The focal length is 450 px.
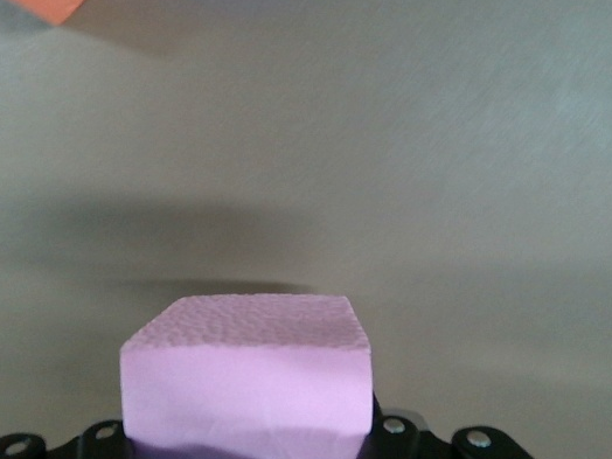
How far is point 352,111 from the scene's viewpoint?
191 millimetres

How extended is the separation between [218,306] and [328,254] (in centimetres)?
6.9

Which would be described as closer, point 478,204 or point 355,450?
point 355,450

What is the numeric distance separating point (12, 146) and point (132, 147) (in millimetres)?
58

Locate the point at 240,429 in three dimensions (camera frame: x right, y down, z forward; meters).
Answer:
(-0.015, 0.045, 0.103)

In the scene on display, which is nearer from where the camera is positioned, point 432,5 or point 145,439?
point 145,439

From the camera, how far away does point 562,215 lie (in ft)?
0.630

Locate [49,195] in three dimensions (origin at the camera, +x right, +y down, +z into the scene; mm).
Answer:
(-119, -16, 204)

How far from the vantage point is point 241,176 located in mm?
198

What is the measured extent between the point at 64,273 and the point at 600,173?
241 mm

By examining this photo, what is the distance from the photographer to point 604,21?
0.591 feet

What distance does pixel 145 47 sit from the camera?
0.192 m

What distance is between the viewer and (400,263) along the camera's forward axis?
19.9 centimetres

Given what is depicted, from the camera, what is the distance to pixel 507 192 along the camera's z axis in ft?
0.630

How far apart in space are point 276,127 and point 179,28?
2.35 inches

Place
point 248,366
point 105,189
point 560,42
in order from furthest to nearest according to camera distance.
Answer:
point 105,189 → point 560,42 → point 248,366

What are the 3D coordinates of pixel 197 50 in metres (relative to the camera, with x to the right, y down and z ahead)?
(-0.047, -0.077, 0.191)

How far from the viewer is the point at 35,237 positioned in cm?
20.8

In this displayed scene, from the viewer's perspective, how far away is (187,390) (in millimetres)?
102

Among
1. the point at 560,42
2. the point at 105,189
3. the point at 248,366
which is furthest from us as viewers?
the point at 105,189

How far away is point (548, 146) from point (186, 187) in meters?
0.155

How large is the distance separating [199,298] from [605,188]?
0.557 ft

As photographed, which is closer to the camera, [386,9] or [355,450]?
[355,450]
